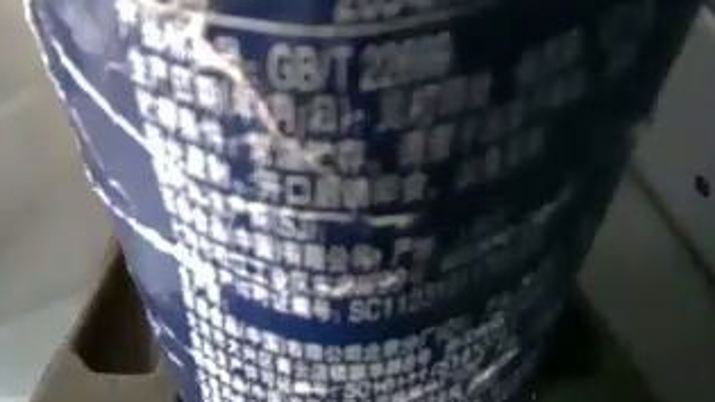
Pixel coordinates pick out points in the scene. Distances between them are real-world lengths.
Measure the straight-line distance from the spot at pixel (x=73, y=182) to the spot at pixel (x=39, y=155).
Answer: Roughly 1.8 cm
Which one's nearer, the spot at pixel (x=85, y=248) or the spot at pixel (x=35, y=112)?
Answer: The spot at pixel (x=85, y=248)
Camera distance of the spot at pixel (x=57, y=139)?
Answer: Roughly 23.4 cm
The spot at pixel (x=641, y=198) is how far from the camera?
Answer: Roughly 20.4 cm
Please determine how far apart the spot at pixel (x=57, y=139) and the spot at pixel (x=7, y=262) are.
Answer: Roughly 4.7 cm
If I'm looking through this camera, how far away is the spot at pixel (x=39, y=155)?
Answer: Roughly 23.0 cm
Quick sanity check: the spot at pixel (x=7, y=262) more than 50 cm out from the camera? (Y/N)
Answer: N
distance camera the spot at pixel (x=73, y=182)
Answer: Roughly 22.4 cm
